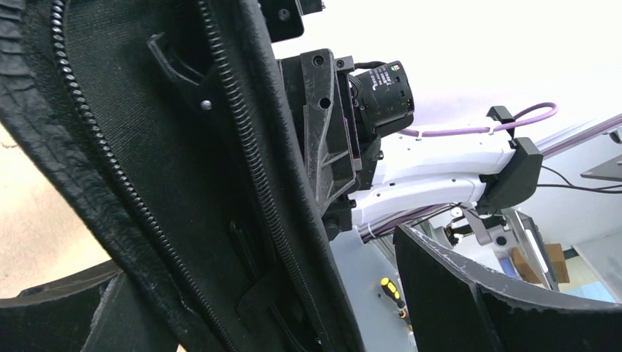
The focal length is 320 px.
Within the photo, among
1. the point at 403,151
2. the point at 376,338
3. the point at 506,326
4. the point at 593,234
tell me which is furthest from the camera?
the point at 593,234

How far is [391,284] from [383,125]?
0.57 m

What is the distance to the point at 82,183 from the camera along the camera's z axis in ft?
0.25

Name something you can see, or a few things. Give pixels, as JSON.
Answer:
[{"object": "hair clip", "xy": [176, 67]}]

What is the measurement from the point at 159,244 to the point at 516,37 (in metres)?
0.71

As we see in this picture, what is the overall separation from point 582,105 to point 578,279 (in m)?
2.78

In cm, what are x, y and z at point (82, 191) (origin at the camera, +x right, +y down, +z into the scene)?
(-5.7, 0.3, 7.5)

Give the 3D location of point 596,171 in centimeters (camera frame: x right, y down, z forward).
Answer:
(64.9, -1.7, 72.0)

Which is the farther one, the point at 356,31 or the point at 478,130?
the point at 356,31

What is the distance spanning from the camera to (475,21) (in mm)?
579

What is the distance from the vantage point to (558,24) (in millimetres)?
564

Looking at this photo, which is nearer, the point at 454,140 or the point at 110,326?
the point at 110,326

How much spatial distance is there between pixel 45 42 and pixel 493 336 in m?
0.12

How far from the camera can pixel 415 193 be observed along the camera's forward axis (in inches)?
17.01

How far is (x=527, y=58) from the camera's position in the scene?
1.957 ft

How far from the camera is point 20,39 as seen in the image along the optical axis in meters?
0.07

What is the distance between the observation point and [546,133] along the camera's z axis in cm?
65.7

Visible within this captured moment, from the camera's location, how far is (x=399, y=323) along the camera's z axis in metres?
0.77
